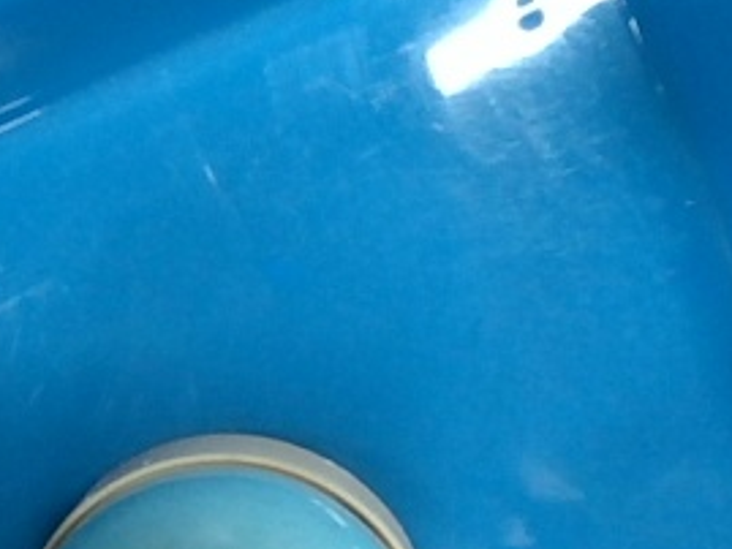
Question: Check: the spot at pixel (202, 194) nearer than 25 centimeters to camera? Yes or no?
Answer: Yes.

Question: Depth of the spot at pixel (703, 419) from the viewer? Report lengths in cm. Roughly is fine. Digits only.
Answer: 17

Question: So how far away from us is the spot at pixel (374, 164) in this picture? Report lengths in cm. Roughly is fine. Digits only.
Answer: 17

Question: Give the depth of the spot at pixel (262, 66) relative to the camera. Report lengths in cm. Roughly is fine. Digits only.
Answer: 16

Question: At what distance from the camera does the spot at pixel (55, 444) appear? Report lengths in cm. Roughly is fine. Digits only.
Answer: 17

